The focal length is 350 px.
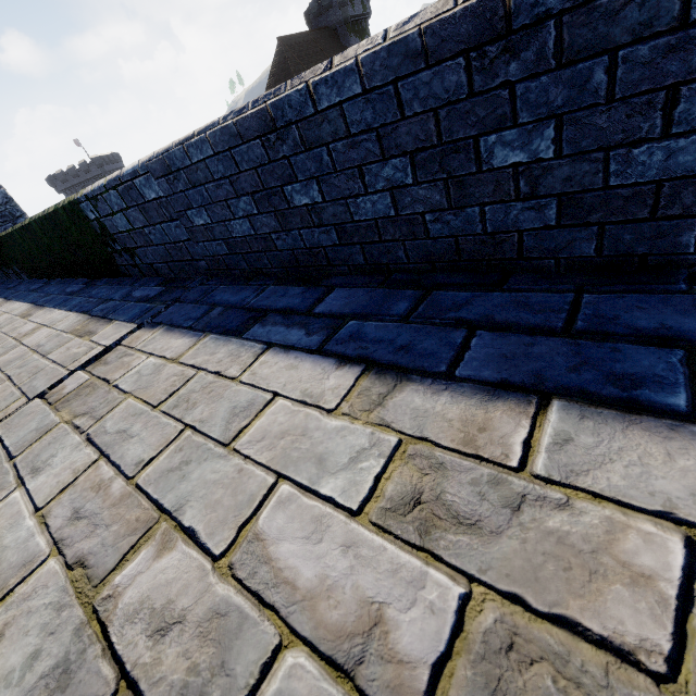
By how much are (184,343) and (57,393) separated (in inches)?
37.5

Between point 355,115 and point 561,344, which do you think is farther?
point 355,115

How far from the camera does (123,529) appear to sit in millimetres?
1204

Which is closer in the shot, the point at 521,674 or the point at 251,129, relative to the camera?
the point at 521,674

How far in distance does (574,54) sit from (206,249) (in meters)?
2.69

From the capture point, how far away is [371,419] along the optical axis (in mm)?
1229

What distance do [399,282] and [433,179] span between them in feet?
1.80

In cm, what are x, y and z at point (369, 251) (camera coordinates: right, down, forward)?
(12, -55, 200)

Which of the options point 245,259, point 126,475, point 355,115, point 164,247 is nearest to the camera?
point 126,475

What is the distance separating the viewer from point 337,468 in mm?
1079

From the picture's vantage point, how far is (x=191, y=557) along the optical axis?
1018mm

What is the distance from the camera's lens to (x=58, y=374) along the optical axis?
2.53 m

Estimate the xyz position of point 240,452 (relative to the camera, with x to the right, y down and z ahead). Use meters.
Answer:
(-0.40, 0.39, 1.31)

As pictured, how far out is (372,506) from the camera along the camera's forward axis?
3.20 ft

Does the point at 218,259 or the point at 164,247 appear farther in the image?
the point at 164,247

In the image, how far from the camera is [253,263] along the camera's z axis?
2.71m

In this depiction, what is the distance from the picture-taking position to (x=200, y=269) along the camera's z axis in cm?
324

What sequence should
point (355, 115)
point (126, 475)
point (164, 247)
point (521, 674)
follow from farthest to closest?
point (164, 247)
point (355, 115)
point (126, 475)
point (521, 674)

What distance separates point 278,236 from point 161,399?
126 cm

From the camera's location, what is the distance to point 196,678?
30.4 inches

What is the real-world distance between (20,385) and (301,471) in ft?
9.23

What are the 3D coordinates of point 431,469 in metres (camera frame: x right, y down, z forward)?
(0.24, 0.35, 1.00)

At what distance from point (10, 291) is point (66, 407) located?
799cm
